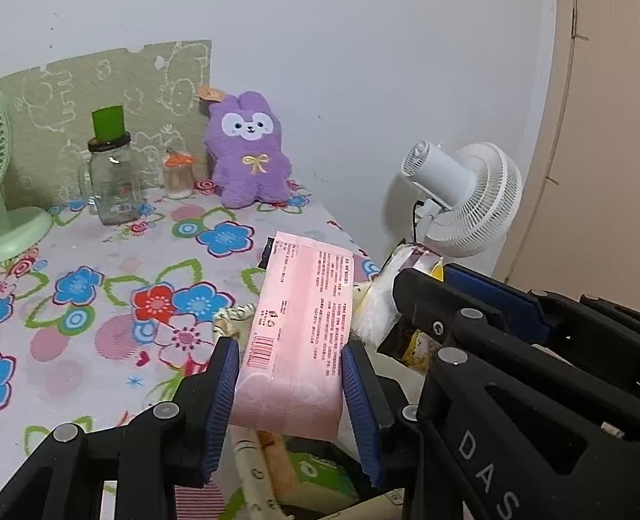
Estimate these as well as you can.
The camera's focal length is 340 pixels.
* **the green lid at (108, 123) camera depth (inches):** 16
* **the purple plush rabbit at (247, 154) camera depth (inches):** 21
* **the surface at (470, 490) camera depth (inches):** 2
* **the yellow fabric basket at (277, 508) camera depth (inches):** 5
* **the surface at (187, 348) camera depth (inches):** 12
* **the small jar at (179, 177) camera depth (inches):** 21
